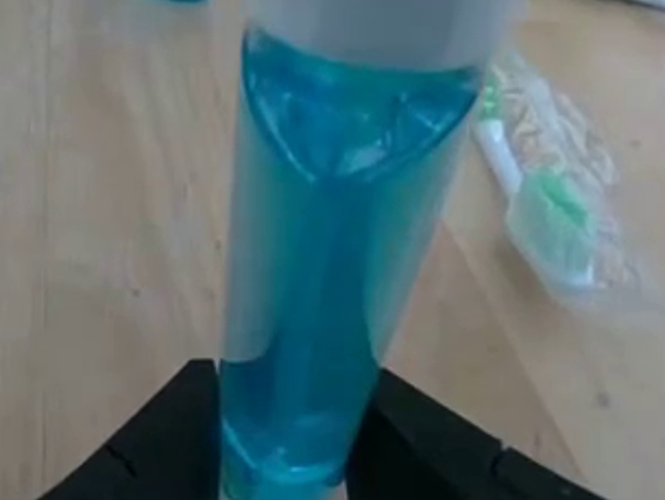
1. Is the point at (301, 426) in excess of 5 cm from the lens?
Yes
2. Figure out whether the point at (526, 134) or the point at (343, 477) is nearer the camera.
point at (343, 477)
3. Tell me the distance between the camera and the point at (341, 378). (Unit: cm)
7.6
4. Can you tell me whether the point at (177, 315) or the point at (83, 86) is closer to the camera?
point at (177, 315)
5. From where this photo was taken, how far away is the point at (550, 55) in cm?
24.8
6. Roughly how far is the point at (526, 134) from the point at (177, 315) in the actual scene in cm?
11.9
